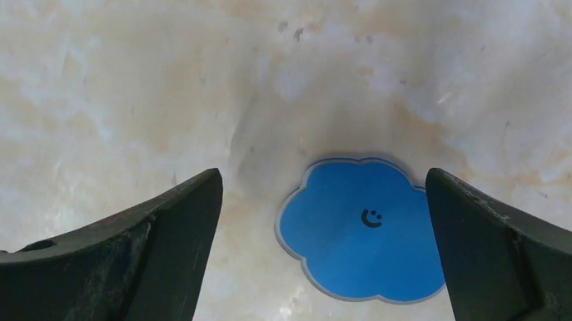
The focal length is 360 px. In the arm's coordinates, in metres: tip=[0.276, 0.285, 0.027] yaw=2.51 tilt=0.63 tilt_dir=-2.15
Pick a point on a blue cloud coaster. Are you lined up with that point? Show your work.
Blue cloud coaster: pixel (354, 219)
Spot straight below the gripper: (325, 166)
Gap right in the image ≈ 0.014 m
Gap up in the image ≈ -0.026 m
Image right, in the arm's axes = (cos(yaw), sin(yaw)) = (cos(2.51), sin(2.51)) = (-0.807, 0.590)
Image up, in the arm's axes = (-sin(yaw), cos(yaw)) = (-0.590, -0.807)
Move = gap right × image right + gap up × image up = 0.014 × (-0.807, 0.590) + (-0.026) × (-0.590, -0.807) = (0.004, 0.029) m
Goal = tip + move = (0.276, 0.285) + (0.004, 0.029) = (0.280, 0.314) m
Distance to move = √(0.004² + 0.029²) = 0.029 m
Lined up (within 0.02 m)? 0.029 ≥ 0.02, so no
